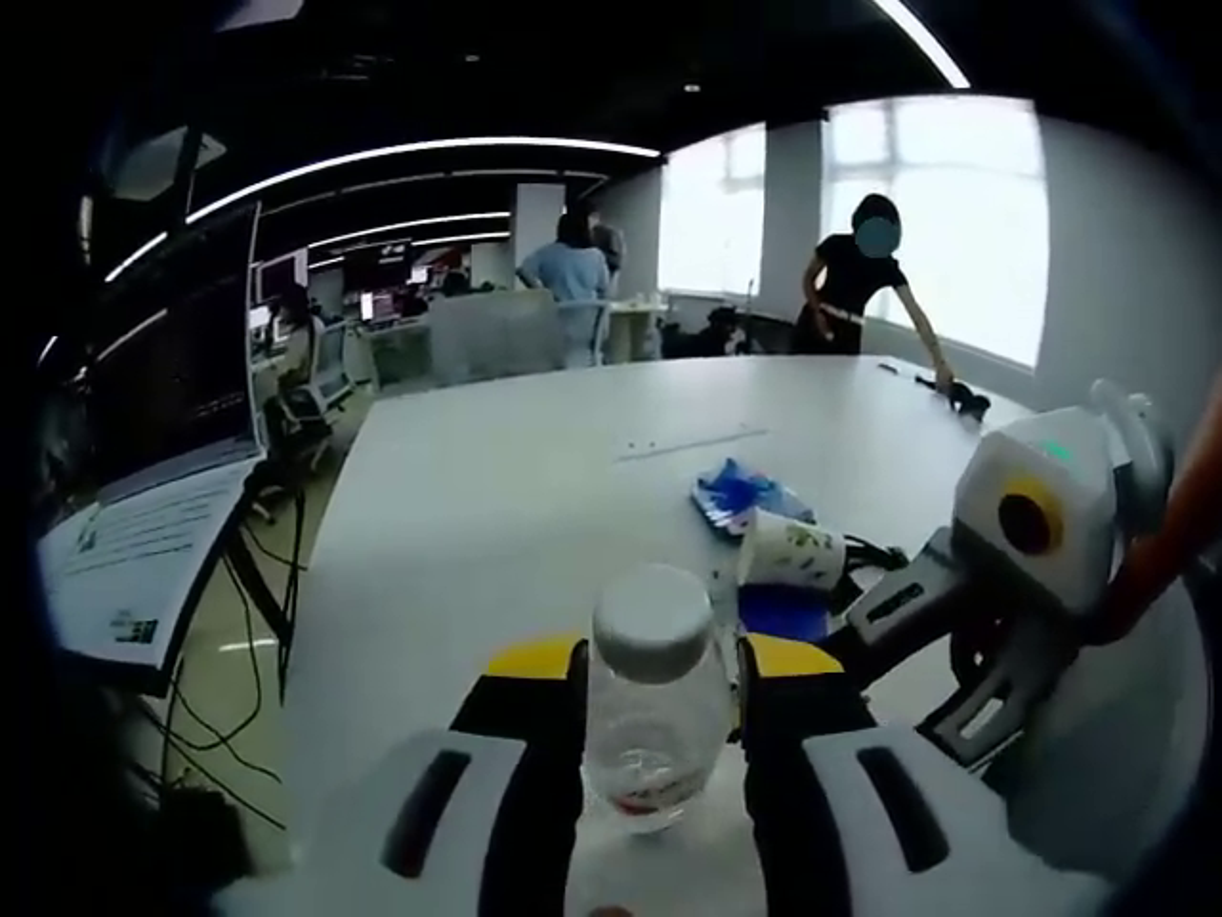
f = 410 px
> Making a collage where they overlap and the real depth order is kept, which of the white cap @ <655, 612> or the paper cup goes behind? Answer in JSON.
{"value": "the paper cup"}
> If a depth cutoff kept only the closer of the white cap @ <655, 612> and the paper cup, would the white cap @ <655, 612> be cut out? Answer in JSON.
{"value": "no"}
